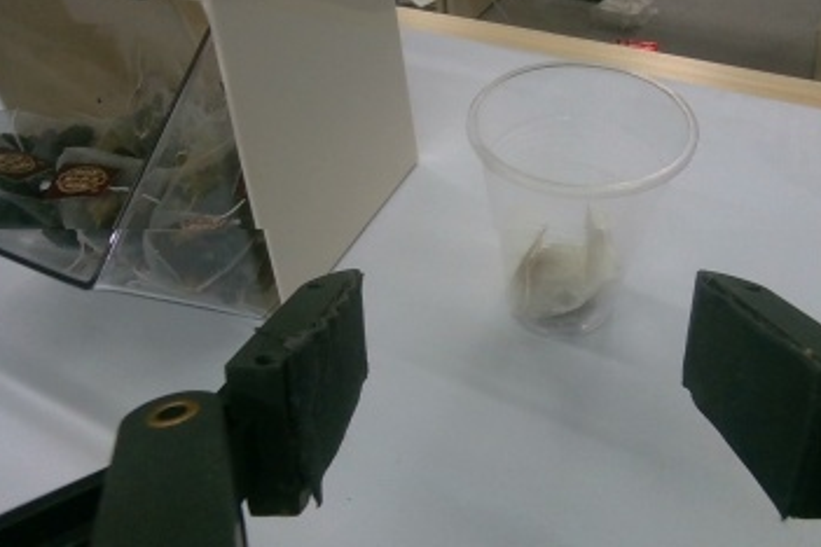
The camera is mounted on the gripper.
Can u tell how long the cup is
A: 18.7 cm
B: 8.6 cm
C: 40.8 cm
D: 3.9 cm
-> B
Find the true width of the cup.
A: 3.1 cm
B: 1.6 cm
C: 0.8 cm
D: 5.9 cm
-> D
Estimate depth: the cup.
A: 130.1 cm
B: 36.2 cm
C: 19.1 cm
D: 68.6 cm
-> C
